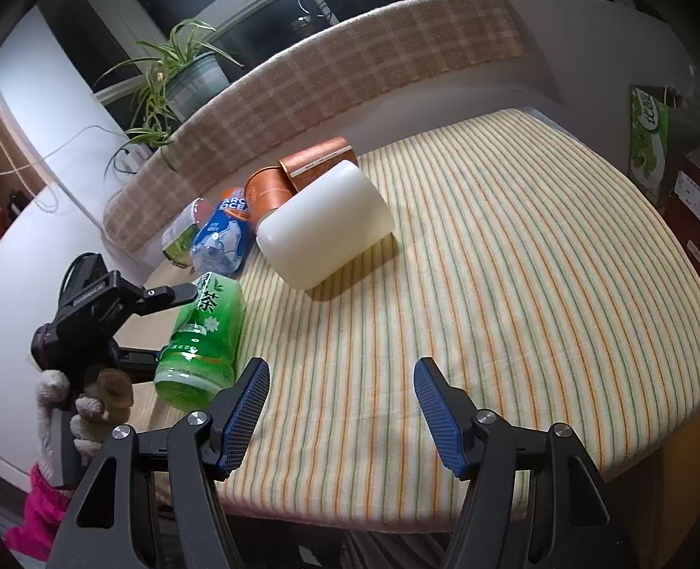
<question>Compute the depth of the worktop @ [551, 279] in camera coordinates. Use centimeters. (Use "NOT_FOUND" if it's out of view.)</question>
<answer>around 14.5 cm</answer>
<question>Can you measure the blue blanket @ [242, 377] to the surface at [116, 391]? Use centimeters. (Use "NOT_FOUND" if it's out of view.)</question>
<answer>NOT_FOUND</answer>
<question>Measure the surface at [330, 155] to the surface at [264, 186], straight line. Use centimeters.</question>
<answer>around 8.3 cm</answer>
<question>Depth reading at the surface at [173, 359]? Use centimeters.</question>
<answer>around 16.9 cm</answer>
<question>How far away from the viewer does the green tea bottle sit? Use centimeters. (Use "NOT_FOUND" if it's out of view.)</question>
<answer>around 18.7 cm</answer>
